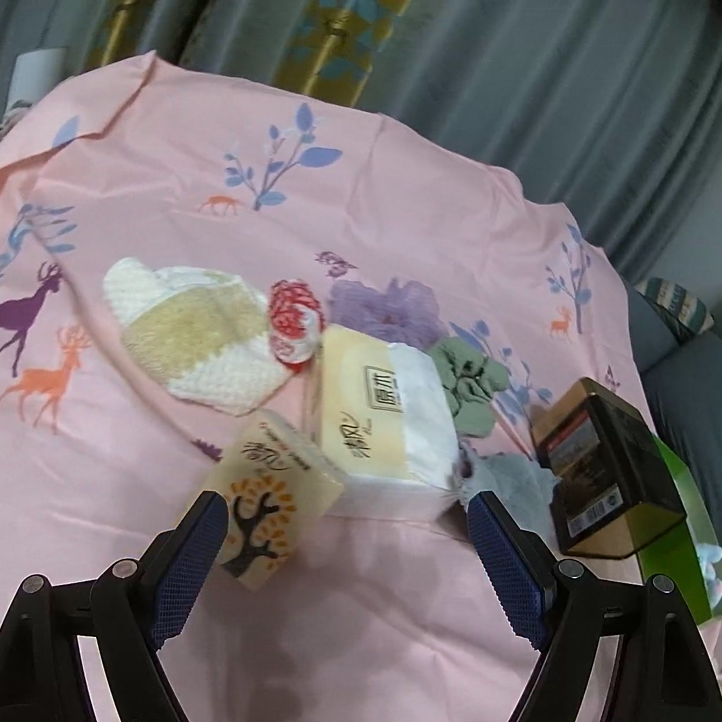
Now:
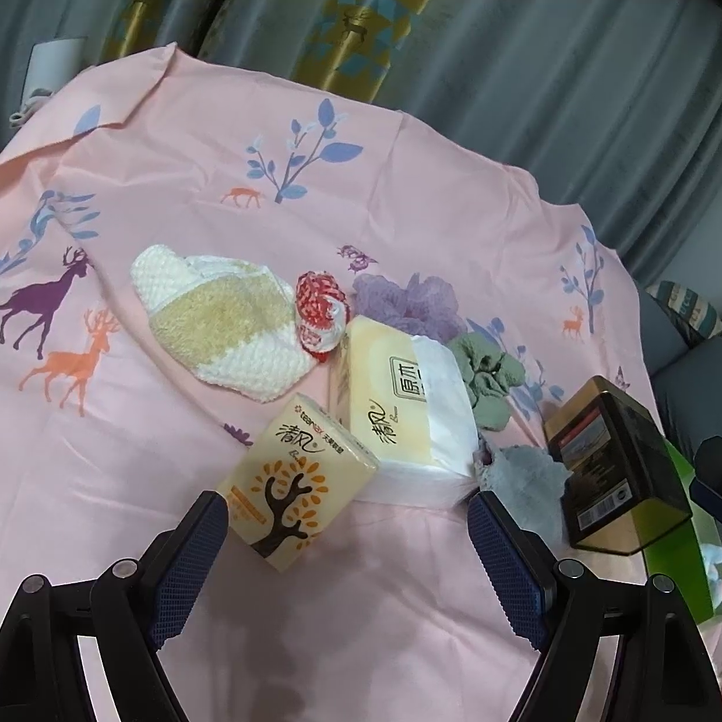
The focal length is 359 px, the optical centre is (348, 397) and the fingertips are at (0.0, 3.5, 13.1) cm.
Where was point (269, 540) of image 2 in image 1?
[239, 559]
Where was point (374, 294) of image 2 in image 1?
[351, 301]
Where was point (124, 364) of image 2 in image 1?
[95, 381]
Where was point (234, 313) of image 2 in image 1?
[203, 326]
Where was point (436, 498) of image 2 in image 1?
[415, 511]
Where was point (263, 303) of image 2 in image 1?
[234, 314]
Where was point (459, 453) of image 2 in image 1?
[437, 464]
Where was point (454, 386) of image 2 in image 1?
[433, 394]
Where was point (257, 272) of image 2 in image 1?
[229, 282]
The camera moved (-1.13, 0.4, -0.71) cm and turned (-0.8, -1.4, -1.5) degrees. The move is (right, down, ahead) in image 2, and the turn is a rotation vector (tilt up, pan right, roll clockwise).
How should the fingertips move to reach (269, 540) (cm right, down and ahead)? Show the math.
Match in image 1: (239, 559)
Lens distortion: too large to triangulate
Depth ≈ 15.8 cm
Right of the camera ≈ -3.7 cm
Down from the camera ≈ 6.8 cm
From the fingertips = (right, down, depth) - fingertips = (-3.7, 6.8, 15.8) - (0.0, 3.5, 13.1) = (-3.7, 3.3, 2.7) cm
Would the fingertips close on that exact spot? no
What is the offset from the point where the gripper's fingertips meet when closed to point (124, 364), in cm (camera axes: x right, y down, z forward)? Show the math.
Match in image 1: (95, 381)
Lens distortion: too large to triangulate
Depth ≈ 18.8 cm
Right of the camera ≈ -13.7 cm
Down from the camera ≈ -2.0 cm
From the fingertips = (right, down, depth) - fingertips = (-13.7, -2.0, 18.8) - (0.0, 3.5, 13.1) = (-13.7, -5.5, 5.7) cm
Would the fingertips close on that exact spot? no
